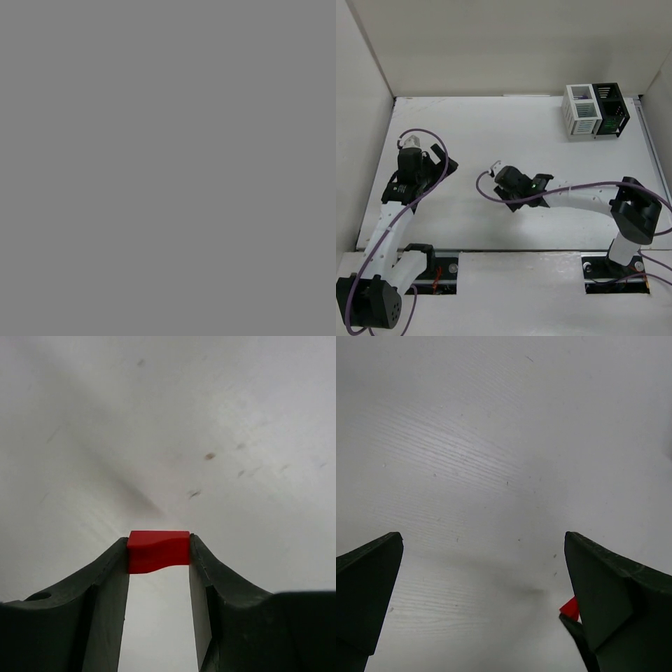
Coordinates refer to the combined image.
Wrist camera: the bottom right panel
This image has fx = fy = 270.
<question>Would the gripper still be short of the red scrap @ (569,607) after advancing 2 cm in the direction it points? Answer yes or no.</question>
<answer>yes</answer>
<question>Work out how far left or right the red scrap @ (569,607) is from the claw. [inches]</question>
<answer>Estimate: 3.9 in right.</answer>
